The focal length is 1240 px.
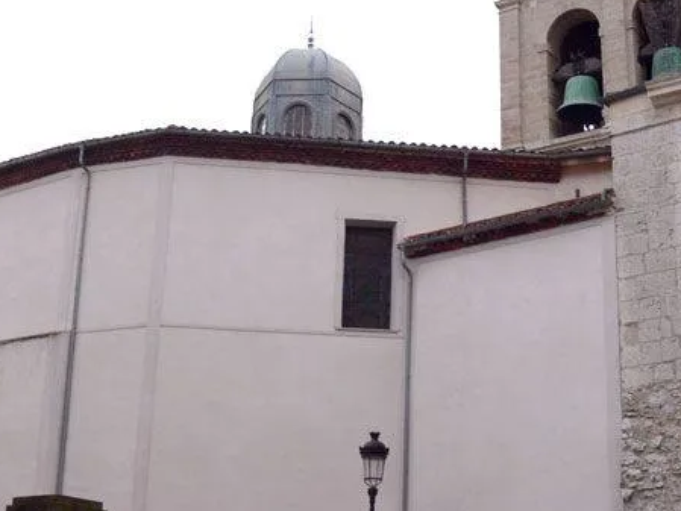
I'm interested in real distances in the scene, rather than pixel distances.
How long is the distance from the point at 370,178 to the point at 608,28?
23.3 feet

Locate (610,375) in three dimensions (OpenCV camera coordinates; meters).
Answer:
(3.51, 1.56, 15.95)

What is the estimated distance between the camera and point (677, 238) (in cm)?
1581

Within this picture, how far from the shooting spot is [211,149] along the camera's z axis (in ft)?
63.5

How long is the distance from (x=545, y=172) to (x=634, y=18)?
18.4 ft

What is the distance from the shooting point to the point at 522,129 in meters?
24.3

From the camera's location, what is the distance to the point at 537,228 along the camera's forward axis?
17433 mm

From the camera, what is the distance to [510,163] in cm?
1993

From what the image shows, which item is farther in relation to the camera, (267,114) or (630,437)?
(267,114)

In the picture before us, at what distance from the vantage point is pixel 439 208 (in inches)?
776

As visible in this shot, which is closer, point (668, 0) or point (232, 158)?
point (232, 158)

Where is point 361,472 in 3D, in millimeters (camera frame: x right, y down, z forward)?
(314, 3145, 18115)

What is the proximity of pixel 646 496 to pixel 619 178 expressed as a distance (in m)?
4.34

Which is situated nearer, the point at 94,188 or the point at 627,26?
the point at 94,188

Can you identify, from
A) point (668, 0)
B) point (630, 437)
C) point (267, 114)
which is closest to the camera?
point (630, 437)

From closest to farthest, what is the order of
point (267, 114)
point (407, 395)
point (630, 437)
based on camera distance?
point (630, 437), point (407, 395), point (267, 114)

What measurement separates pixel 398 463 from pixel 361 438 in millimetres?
640

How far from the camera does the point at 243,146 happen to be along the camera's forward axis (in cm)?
1933

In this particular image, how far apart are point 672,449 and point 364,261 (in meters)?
6.19

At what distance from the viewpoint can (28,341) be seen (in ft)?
63.4

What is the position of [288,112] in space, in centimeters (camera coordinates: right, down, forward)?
(-128, -357, 3116)

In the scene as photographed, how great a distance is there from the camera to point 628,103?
55.5 feet

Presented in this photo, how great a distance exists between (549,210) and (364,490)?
15.8 feet
